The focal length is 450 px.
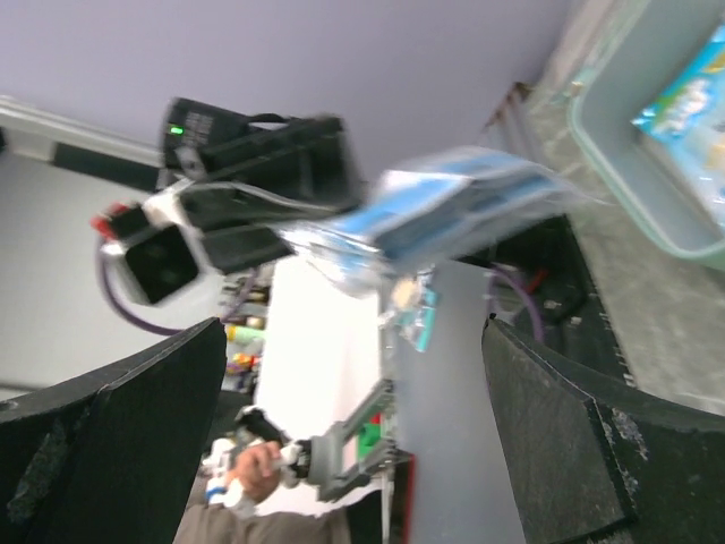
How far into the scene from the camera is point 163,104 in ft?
2.287

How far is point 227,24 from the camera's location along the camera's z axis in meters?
0.604

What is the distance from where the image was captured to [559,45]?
2.051ft

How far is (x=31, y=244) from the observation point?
7.908 ft

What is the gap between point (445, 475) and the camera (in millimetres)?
625

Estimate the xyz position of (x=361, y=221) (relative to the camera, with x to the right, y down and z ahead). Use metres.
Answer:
(-0.003, -0.017, 0.162)

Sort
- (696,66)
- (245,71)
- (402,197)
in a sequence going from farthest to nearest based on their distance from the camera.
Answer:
(245,71), (696,66), (402,197)

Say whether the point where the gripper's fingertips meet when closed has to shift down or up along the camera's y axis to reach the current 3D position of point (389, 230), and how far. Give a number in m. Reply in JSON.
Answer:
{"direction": "up", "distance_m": 0.032}

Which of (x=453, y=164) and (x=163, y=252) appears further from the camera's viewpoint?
(x=163, y=252)

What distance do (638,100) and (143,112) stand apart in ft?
2.261

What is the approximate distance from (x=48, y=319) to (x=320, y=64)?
2335mm

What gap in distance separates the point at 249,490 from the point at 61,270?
2.158 metres

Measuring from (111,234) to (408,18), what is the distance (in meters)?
0.515

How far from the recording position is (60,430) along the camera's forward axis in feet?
0.227

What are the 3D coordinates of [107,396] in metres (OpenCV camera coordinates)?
(-0.049, 0.023, 0.081)

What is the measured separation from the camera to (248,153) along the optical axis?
0.257 m

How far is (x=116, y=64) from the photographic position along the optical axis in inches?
25.43

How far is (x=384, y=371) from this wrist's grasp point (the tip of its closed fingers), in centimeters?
82.1

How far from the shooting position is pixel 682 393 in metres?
0.337

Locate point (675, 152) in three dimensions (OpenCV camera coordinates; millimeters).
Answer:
(250, -96, 361)

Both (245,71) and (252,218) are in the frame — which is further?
(245,71)

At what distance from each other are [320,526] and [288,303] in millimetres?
772

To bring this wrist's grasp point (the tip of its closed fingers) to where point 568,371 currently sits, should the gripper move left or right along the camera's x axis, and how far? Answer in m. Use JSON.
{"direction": "right", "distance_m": 0.047}

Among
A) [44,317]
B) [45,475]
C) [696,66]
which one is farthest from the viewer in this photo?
[44,317]

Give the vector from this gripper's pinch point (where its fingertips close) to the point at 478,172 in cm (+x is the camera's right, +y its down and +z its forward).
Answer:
(4.7, -5.6, 2.2)

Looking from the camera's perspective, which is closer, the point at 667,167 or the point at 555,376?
the point at 555,376

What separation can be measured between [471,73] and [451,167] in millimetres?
554
